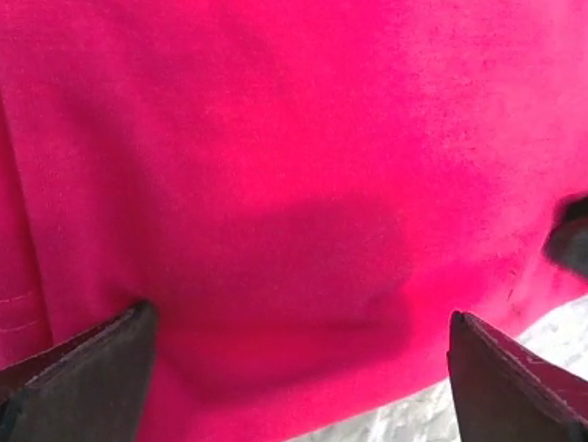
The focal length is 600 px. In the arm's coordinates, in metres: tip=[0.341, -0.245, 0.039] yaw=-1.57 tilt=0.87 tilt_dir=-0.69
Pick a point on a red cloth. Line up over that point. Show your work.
Red cloth: pixel (290, 111)
Where the gripper would land: (270, 308)
Gap right in the image ≈ 0.003 m
Gap up in the image ≈ 0.051 m
Image right, in the arm's axes = (cos(yaw), sin(yaw)) = (cos(-1.57), sin(-1.57)) = (0.001, -1.000)
Image up, in the arm's axes = (-sin(yaw), cos(yaw)) = (1.000, 0.001)
Move = gap right × image right + gap up × image up = 0.003 × (0.001, -1.000) + 0.051 × (1.000, 0.001) = (0.051, -0.003) m
Target = tip + move = (0.341, -0.245) + (0.051, -0.003) = (0.392, -0.248) m
Length of the move = √(0.051² + (-0.003)²) = 0.051 m
Lined up to begin with (within 0.02 m)? 0.051 ≥ 0.02, so no
